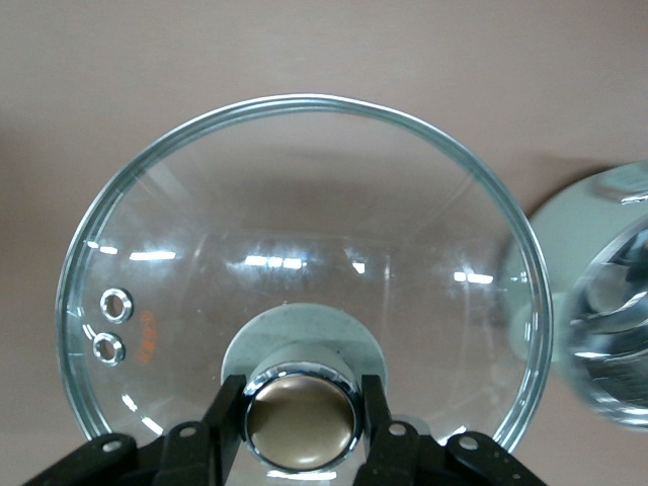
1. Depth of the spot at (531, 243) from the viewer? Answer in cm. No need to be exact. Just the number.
19
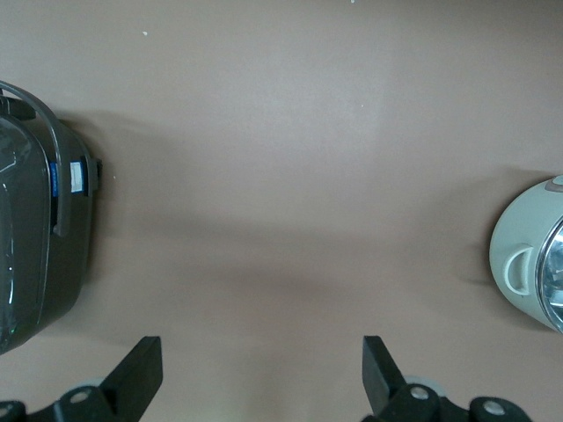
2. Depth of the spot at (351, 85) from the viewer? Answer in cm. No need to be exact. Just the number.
56
